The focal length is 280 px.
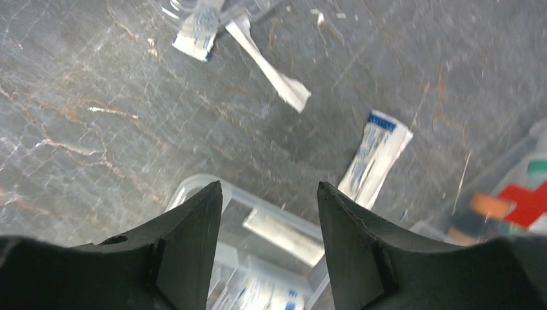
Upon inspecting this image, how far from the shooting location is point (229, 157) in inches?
9.06

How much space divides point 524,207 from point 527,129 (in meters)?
0.104

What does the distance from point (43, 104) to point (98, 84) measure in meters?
0.040

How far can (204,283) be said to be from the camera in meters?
0.115

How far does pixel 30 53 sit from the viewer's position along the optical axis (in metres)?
0.186

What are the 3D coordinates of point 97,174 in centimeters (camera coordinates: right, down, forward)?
(-13.4, 1.4, 21.3)

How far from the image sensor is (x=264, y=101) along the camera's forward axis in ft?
0.736

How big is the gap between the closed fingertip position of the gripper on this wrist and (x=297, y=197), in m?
0.107

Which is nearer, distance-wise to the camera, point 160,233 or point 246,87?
point 160,233

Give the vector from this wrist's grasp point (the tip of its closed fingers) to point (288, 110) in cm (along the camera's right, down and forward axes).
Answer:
(1.5, -5.4, 8.1)

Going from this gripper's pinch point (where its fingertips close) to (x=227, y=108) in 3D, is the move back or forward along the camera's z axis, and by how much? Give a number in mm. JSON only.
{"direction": "forward", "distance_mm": 71}

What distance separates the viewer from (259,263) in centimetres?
26.0

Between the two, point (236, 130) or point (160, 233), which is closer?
point (160, 233)

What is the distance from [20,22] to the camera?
0.180 m

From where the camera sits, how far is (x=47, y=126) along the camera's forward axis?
198mm

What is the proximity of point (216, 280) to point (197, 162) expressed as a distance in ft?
0.347

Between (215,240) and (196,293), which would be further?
(215,240)

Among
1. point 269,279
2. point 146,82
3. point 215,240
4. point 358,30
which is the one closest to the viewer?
point 215,240

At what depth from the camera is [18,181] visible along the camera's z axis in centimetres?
20.3

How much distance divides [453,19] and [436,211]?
183 millimetres

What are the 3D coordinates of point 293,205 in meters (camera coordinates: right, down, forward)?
(0.020, 0.045, 0.253)

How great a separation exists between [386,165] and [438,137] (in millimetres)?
64

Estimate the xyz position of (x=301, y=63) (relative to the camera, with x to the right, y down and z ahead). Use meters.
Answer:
(0.024, -0.074, 0.223)

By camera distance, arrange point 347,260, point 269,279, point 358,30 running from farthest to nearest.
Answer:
point 269,279 → point 358,30 → point 347,260

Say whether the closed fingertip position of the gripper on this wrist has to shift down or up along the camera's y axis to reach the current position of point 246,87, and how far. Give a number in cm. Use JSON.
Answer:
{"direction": "up", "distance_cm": 7.0}

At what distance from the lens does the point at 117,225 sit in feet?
0.740

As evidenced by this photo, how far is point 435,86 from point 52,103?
0.309 metres
